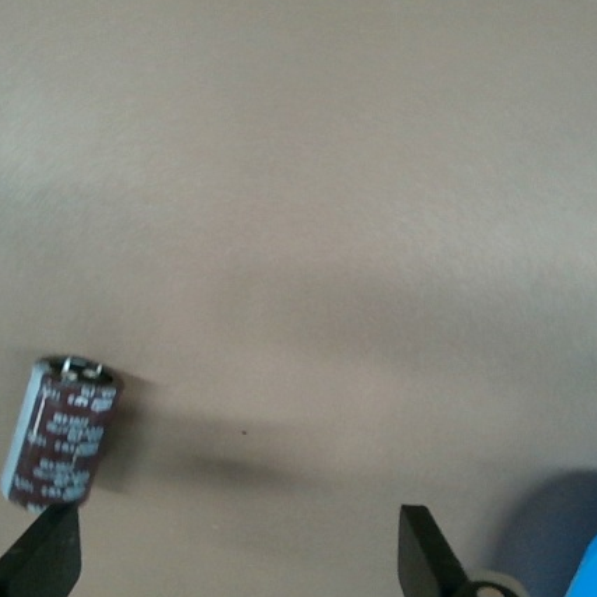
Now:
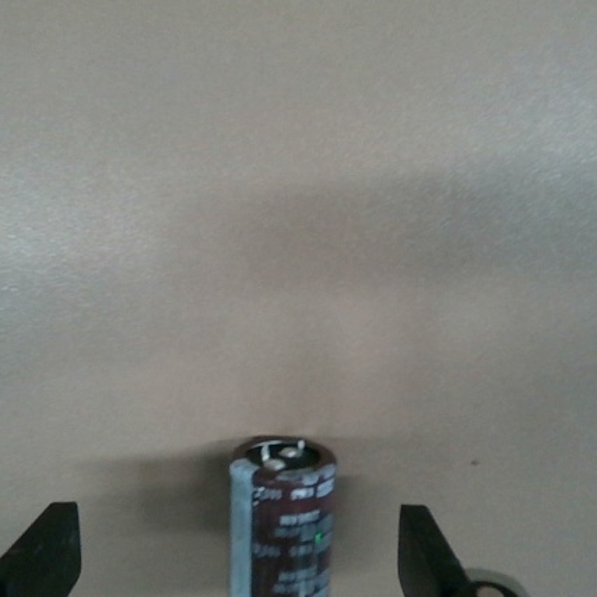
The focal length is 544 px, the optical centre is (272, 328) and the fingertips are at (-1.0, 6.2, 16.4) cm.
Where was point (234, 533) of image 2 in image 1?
[19, 419]
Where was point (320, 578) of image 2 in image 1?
[76, 476]
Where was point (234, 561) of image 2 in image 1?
[12, 442]
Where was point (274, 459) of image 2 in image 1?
[71, 370]
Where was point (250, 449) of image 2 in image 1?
[57, 359]
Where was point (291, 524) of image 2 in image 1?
[62, 423]
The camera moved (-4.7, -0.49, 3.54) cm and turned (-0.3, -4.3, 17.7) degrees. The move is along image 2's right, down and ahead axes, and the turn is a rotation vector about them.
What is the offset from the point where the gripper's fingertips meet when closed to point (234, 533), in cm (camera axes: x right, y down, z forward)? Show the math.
Match in image 1: (19, 419)
Lens distortion: small
Corrected for the turn = (19, 419) rotated by (0.3, 4.3, -17.7) degrees = (104, 478)
Parallax in x = 104 - 234 = -130 px
Pixels from centre = 104 - 272 = -168 px
Depth = (focal length * move right - pixels from centre * move ahead) / parallax = (544 * (-4.7) - (-168) * 3.54) / (-130) = (-2556.8 - (-594.72)) / (-130) = -1962.08 / (-130) = 15.1 cm
Right of the camera = (x - centre x) * depth / focal length = (234 - 272) * 15.1 / 544 = -1.1 cm
Down from the camera = (y - centre y) * depth / focal length = (533 - 328) * 15.1 / 544 = 5.7 cm
Offset = (right, down, depth) - fingertips = (-1.1, 5.7, 15.1) - (-1.0, 6.2, 16.4) = (-0.1, -0.5, -1.3) cm
Between the fingers? yes
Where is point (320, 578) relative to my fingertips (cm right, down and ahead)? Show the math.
Match in image 1: (76, 476)
Lens distortion: small
Corrected for the turn = (76, 476) rotated by (0.3, 4.3, -17.7) degrees = (173, 515)
Parallax in x = 173 - 320 = -147 px
Pixels from centre = 173 - 272 = -99 px
Depth = (focal length * move right - pixels from centre * move ahead) / parallax = (544 * (-4.7) - (-99) * 3.54) / (-147) = (-2556.8 - (-350.46)) / (-147) = -2206.34 / (-147) = 15.0 cm
Right of the camera = (x - centre x) * depth / focal length = (320 - 272) * 15.0 / 544 = 1.3 cm
Down from the camera = (y - centre y) * depth / focal length = (578 - 328) * 15.0 / 544 = 6.9 cm
Offset = (right, down, depth) - fingertips = (1.3, 6.9, 15.0) - (-1.0, 6.2, 16.4) = (2.3, 0.7, -1.4) cm
Between the fingers? maybe
